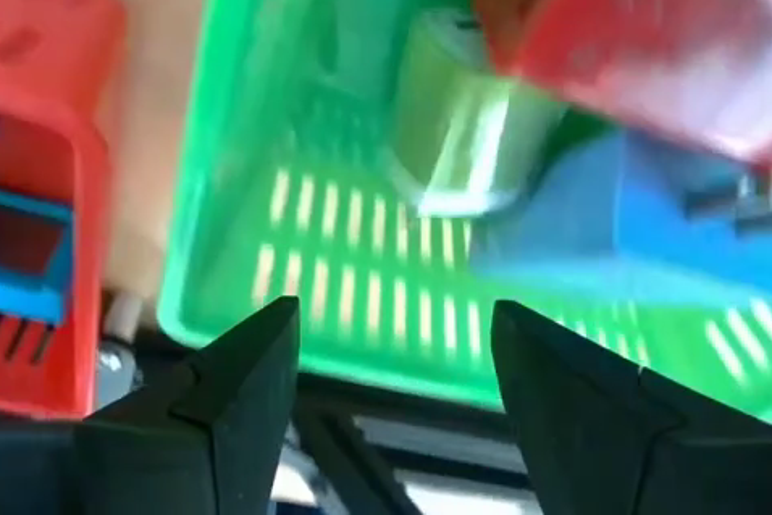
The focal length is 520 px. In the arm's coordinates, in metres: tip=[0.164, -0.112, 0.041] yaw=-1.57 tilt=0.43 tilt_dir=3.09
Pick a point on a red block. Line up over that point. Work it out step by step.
Red block: at (664, 31)
Spot straight below the gripper: (386, 179)
Gap right in the picture: about 0.032 m
Gap up in the picture: about 0.061 m
Picture right, in the arm's axes = (cos(yaw), sin(yaw)) = (cos(-1.57), sin(-1.57)) = (0.001, -1.000)
Picture up, in the arm's axes = (-sin(yaw), cos(yaw)) = (1.000, 0.001)
Move = gap right * picture right + gap up * picture up = 0.032 * (0.001, -1.000) + 0.061 * (1.000, 0.001) = (0.061, -0.032) m
Target = tip + move = (0.164, -0.112) + (0.061, -0.032) = (0.225, -0.144) m
Length of the move = sqrt(0.061^2 + (-0.032)^2) = 0.069 m
Already lined up (within 0.02 m)? 0.069 >= 0.02, so no
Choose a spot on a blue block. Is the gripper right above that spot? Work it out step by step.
Blue block: at (648, 233)
Spot straight below the gripper: (386, 179)
Gap right in the picture: about 0.045 m
Gap up in the picture: about 0.023 m (as if seen from straight overhead; perspective puts the point's pixel below the landing spot)
Picture right, in the arm's axes = (cos(yaw), sin(yaw)) = (cos(-1.57), sin(-1.57)) = (0.001, -1.000)
Picture up, in the arm's axes = (-sin(yaw), cos(yaw)) = (1.000, 0.001)
Move = gap right * picture right + gap up * picture up = 0.045 * (0.001, -1.000) + 0.023 * (1.000, 0.001) = (0.023, -0.045) m
Target = tip + move = (0.164, -0.112) + (0.023, -0.045) = (0.187, -0.157) m
Length of the move = sqrt(0.023^2 + (-0.045)^2) = 0.051 m
Lined up (within 0.02 m)? 0.051 >= 0.02, so no
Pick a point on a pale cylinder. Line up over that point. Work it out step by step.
Pale cylinder: at (461, 112)
Spot straight below the gripper: (386, 179)
Gap right in the picture: about 0.011 m
Gap up in the picture: about 0.036 m
Picture right, in the arm's axes = (cos(yaw), sin(yaw)) = (cos(-1.57), sin(-1.57)) = (0.001, -1.000)
Picture up, in the arm's axes = (-sin(yaw), cos(yaw)) = (1.000, 0.001)
Move = gap right * picture right + gap up * picture up = 0.011 * (0.001, -1.000) + 0.036 * (1.000, 0.001) = (0.036, -0.011) m
Target = tip + move = (0.164, -0.112) + (0.036, -0.011) = (0.200, -0.123) m
Length of the move = sqrt(0.036^2 + (-0.011)^2) = 0.038 m
Already lined up (within 0.02 m)? 0.038 >= 0.02, so no
